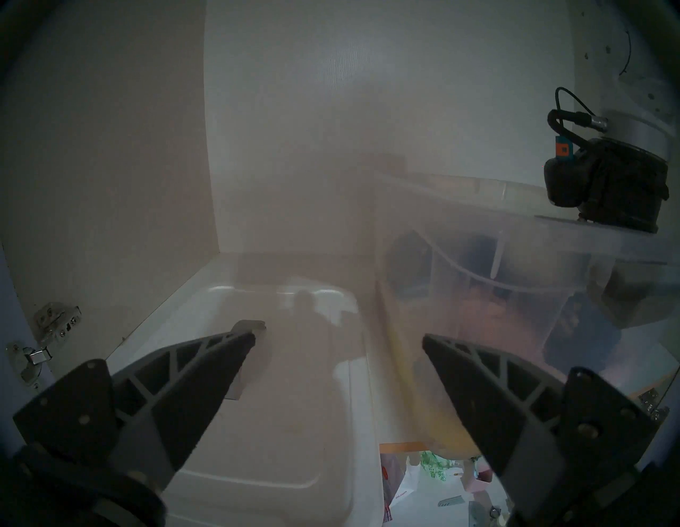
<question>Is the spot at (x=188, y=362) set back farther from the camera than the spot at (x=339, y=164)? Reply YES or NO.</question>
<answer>NO</answer>
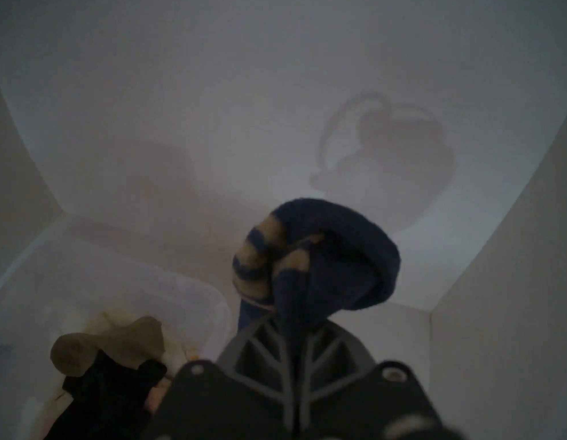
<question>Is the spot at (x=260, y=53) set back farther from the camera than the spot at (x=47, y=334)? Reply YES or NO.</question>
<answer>NO</answer>
